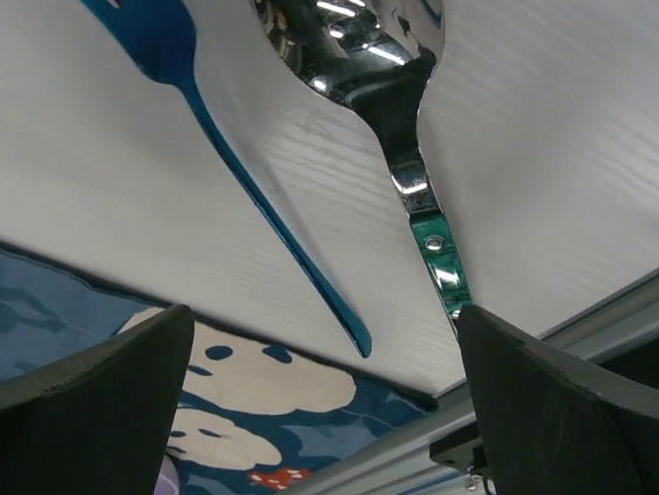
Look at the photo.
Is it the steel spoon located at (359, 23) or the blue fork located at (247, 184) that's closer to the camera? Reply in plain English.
The steel spoon is nearer the lens.

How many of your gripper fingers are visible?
I can see two of my gripper fingers.

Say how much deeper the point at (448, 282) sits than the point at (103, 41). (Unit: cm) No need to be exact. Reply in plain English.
The point at (448, 282) sits 4 cm further back.

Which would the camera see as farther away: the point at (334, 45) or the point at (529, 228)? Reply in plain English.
The point at (529, 228) is further.

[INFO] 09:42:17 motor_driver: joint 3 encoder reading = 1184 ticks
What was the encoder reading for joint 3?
1184 ticks

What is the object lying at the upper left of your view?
It's a shiny blue metal fork.

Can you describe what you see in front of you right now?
I'm looking down at a pale tabletop with a shiny blue fork and a silver spoon with a green handle lying on it. A blue cloth printed with cream-coloured cartoon shapes is at the lower left, and a grey metal frame runs along the lower right. My two dark gripper fingers reach in from the bottom corners.

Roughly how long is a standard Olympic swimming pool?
50 metres

